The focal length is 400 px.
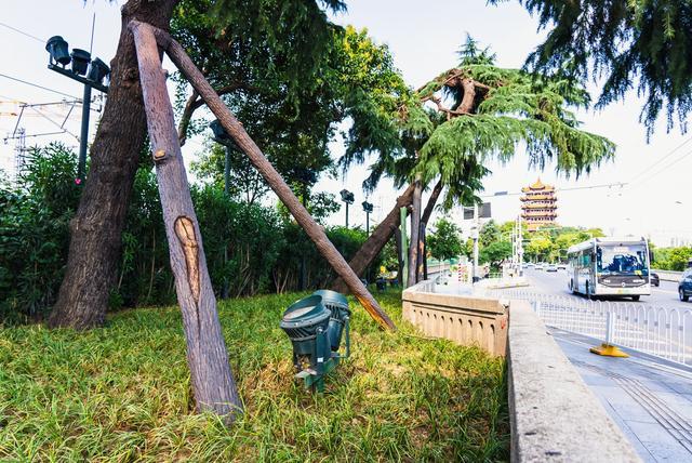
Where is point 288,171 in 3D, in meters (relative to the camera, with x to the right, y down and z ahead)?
(-2.26, -2.35, 15.75)

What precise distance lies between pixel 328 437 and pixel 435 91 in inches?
501

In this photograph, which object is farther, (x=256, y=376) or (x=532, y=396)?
(x=256, y=376)

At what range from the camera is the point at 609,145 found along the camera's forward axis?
36.2 ft

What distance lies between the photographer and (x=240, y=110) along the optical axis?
14234 mm

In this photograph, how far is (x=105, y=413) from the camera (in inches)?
100

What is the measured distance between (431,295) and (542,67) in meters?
3.57

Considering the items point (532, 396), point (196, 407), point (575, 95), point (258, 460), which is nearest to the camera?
point (532, 396)

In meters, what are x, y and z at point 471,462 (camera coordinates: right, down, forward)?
(0.72, 1.32, 2.30)

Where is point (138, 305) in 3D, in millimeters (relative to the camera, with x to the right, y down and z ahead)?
(-3597, 1287, 6996)

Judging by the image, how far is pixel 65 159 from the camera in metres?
5.66

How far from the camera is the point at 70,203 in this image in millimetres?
5707

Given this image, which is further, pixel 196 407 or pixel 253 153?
pixel 253 153

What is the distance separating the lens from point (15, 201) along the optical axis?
206 inches

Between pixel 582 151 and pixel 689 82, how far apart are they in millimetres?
8489

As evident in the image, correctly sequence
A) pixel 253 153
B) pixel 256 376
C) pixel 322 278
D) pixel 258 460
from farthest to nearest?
pixel 322 278 > pixel 253 153 > pixel 256 376 > pixel 258 460

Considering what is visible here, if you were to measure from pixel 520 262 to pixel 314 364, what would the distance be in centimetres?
4602

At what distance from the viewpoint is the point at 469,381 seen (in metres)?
3.78

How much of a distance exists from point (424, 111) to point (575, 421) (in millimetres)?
11384

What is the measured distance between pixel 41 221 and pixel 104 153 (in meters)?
1.34

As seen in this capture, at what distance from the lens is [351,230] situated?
55.4 feet

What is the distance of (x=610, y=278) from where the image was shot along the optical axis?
17.9 m

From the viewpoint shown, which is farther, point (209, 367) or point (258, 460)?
point (209, 367)
